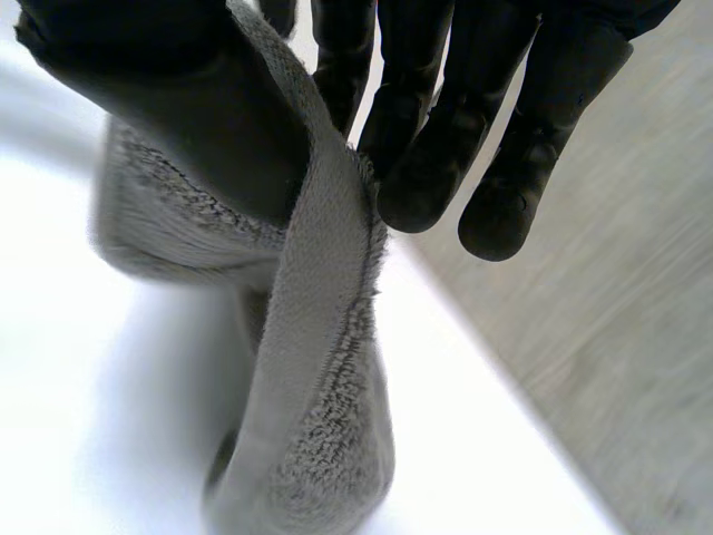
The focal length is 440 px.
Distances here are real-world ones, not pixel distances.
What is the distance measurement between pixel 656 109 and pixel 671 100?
0.060ft

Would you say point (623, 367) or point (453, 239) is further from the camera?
point (453, 239)

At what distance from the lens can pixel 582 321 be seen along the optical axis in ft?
2.050

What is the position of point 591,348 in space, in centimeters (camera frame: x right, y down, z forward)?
(33.2, 11.8, 60.8)

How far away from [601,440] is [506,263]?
0.294m

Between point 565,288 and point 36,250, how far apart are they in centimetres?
65.1

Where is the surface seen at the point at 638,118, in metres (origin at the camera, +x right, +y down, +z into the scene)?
(0.411, -0.208, 0.624)

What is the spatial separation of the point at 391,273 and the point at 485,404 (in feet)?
0.835

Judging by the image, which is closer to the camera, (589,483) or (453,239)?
(589,483)

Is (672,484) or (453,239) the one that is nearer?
(672,484)

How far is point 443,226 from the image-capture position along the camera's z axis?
2.820 feet

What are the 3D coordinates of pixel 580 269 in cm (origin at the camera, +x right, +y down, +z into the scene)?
(33.5, 0.8, 64.1)

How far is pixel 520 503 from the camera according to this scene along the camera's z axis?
0.462 m

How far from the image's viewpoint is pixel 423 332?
0.638 metres

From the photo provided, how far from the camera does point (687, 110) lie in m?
0.578

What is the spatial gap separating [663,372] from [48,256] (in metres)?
0.676

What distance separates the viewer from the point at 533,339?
26.56 inches

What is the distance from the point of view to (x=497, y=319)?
2.392 feet

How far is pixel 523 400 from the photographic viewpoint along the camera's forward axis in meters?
0.654

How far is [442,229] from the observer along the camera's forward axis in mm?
861

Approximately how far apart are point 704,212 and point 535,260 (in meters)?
0.224
